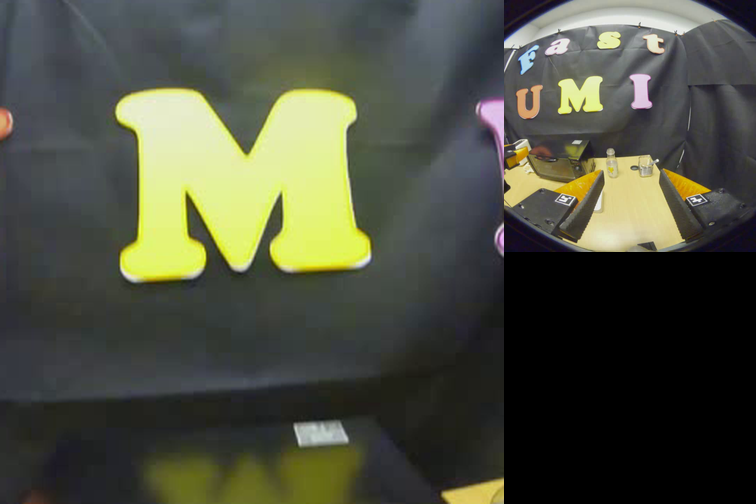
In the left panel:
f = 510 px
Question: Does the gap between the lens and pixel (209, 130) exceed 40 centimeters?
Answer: yes

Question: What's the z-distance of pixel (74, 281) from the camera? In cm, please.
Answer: about 59.7 centimeters

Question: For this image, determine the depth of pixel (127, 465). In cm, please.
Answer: about 35.2 centimeters

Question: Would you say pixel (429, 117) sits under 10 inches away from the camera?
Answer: no

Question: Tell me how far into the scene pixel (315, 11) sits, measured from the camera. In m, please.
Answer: about 0.684 meters

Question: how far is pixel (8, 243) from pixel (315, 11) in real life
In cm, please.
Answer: about 58.1 centimeters

